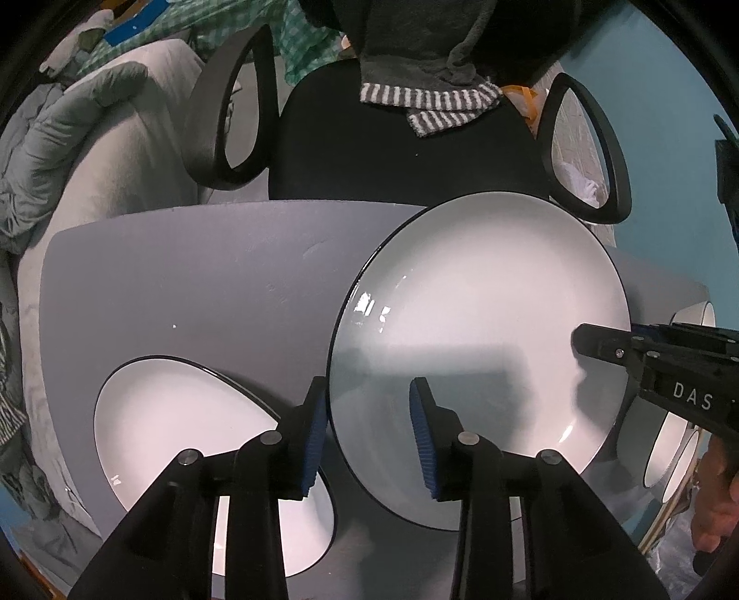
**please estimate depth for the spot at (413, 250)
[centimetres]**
11.7 centimetres

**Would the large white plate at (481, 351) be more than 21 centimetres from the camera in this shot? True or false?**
False

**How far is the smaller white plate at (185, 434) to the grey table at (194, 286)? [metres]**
0.087 metres

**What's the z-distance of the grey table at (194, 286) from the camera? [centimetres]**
13.8 centimetres

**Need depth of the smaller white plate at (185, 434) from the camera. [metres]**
0.130 metres

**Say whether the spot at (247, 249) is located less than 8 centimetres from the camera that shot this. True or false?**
False

